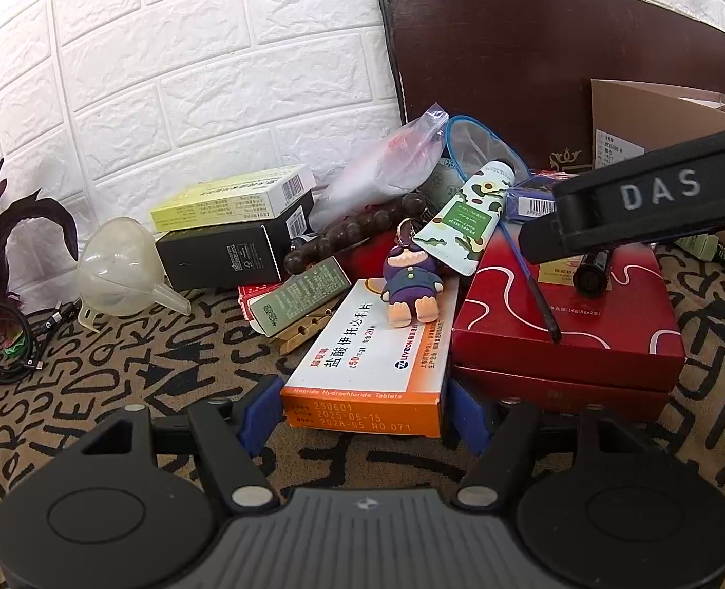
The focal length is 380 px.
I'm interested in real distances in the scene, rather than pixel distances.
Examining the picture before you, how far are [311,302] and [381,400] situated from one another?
0.106m

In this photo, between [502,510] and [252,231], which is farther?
[252,231]

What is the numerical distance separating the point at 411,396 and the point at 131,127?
0.342m

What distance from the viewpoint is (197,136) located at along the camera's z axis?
30.9 centimetres

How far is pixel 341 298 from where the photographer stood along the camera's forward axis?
0.755 ft

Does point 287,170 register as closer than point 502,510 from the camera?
No

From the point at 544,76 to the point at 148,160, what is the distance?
40.5 cm

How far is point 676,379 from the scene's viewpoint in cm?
10.9

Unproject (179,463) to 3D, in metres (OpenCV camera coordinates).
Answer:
(-0.086, 0.079, 0.153)

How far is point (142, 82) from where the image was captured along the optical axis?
27.0 cm

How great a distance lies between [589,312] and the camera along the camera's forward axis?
0.141 m

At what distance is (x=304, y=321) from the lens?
0.220m

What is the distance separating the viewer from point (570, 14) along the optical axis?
284 mm

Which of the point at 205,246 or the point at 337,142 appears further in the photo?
the point at 337,142

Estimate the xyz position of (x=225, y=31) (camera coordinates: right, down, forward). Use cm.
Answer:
(-12.3, -23.4, 26.7)

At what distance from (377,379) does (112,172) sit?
334mm

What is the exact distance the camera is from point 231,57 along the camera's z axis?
281mm

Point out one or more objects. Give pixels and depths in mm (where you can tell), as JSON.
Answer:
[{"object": "black box", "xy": [232, 229], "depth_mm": 243}, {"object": "clear funnel", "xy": [119, 270]}, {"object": "purple figurine keychain", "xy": [409, 283], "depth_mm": 174}]
